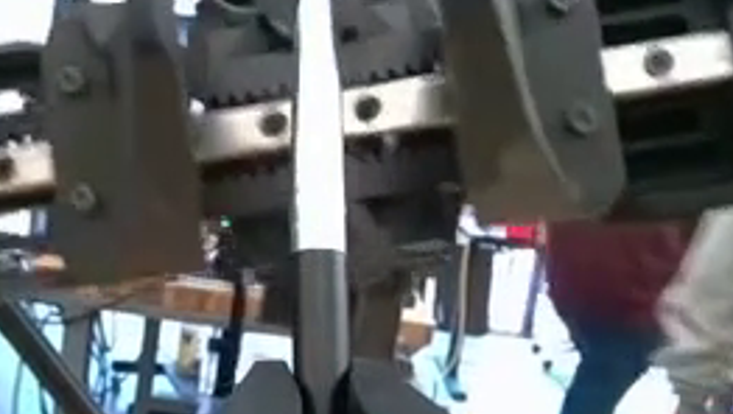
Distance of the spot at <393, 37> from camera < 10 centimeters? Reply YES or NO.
NO
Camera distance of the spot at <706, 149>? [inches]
roughly 8.1 inches
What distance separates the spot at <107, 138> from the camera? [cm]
roughly 17.4 centimeters
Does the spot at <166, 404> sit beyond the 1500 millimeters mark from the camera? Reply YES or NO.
YES
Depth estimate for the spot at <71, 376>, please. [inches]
roughly 25.6 inches
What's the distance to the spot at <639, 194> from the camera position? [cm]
roughly 19.5 centimeters
